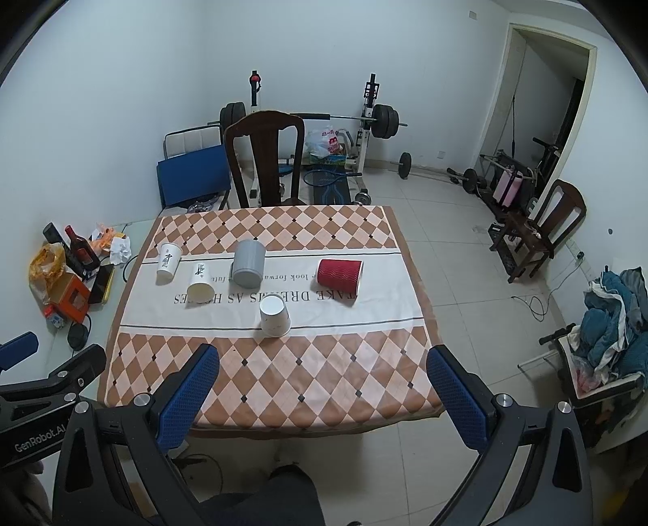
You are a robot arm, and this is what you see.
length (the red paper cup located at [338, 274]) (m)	0.110
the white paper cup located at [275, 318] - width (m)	0.061
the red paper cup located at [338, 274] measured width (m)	0.075
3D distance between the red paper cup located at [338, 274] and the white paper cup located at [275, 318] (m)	0.191
